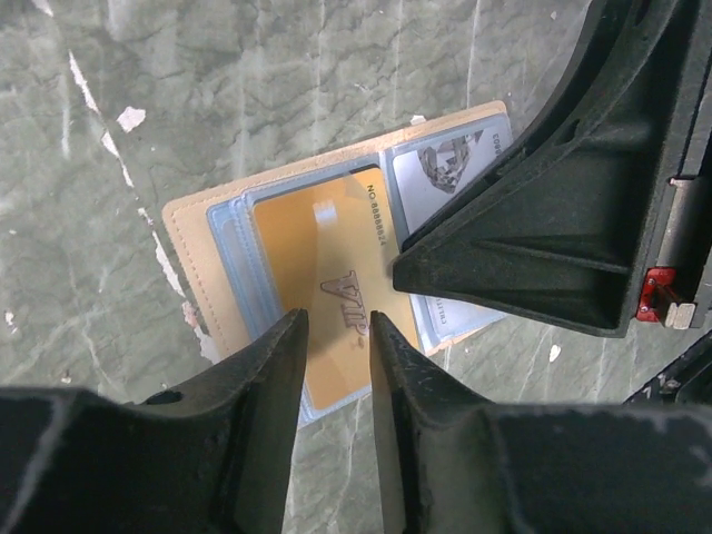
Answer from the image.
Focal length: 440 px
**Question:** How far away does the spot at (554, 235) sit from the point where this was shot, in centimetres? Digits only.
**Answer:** 14.6

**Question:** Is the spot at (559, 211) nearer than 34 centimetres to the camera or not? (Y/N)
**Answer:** Y

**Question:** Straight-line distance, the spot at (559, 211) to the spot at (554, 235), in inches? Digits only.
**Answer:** 0.3

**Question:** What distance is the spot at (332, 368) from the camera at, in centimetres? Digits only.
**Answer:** 18.9

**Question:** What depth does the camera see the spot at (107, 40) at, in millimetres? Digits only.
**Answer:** 134

